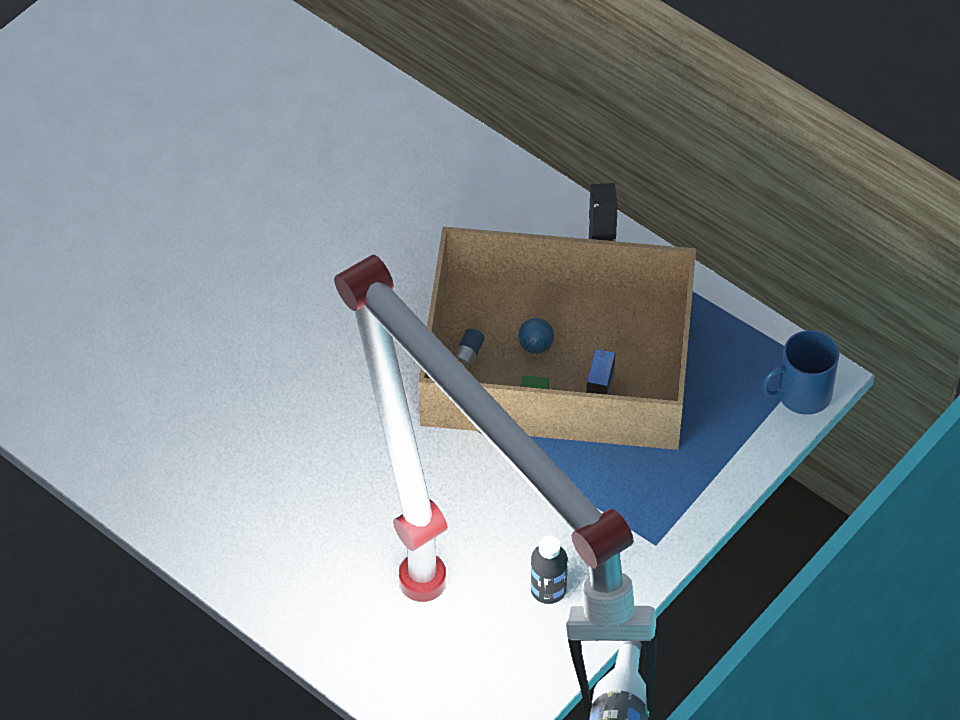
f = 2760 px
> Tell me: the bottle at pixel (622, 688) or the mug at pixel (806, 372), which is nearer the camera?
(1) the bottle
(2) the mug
1
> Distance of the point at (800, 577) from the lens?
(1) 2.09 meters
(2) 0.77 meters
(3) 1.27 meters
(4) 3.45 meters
4
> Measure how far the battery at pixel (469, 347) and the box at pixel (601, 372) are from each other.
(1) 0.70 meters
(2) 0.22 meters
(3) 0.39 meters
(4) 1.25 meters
2
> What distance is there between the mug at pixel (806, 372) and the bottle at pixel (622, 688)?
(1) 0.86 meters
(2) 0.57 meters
1
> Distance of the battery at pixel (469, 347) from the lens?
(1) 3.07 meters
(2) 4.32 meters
2
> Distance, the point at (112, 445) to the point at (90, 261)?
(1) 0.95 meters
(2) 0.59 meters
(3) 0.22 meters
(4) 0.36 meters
4
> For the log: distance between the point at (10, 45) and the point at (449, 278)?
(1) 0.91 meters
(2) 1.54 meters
1
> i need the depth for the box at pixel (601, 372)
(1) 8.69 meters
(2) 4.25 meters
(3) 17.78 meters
2
